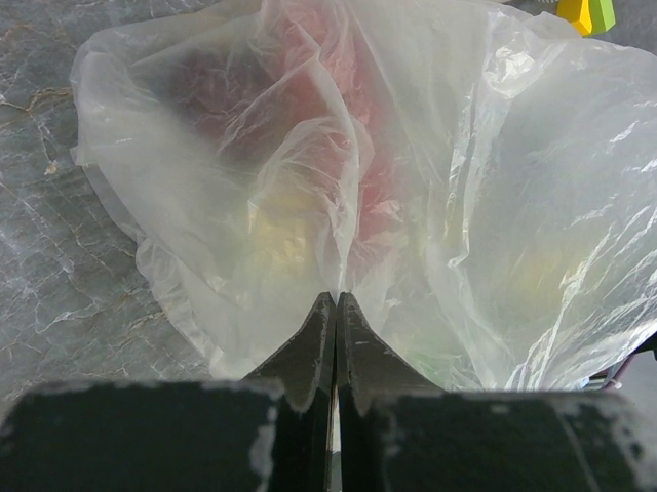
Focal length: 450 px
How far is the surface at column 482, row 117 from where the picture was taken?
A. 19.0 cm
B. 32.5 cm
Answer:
A. 19.0 cm
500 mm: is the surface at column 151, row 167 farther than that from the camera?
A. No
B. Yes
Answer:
A. No
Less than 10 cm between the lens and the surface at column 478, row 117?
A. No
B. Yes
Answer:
A. No
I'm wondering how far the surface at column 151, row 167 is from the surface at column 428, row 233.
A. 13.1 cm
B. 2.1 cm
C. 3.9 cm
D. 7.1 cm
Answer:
A. 13.1 cm
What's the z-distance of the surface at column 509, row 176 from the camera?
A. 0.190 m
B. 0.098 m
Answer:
A. 0.190 m
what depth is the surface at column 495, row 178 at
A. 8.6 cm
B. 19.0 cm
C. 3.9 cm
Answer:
B. 19.0 cm
